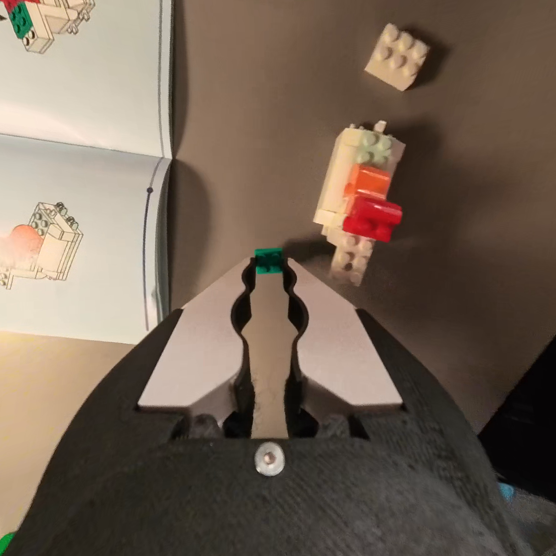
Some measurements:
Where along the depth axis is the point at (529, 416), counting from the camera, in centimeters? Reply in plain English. Close to 19.4 cm.
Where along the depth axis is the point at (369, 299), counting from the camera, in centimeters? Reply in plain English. Close to 17.5 cm.
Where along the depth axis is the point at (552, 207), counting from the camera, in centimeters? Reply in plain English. Close to 16.2 cm.
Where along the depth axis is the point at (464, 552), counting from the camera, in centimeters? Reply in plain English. Close to 3.9 cm.
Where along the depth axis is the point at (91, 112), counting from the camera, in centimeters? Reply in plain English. Close to 13.8 cm.
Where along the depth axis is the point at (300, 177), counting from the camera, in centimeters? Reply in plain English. Close to 15.3 cm.
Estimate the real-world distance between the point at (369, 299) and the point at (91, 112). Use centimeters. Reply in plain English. The distance is about 19.7 cm.
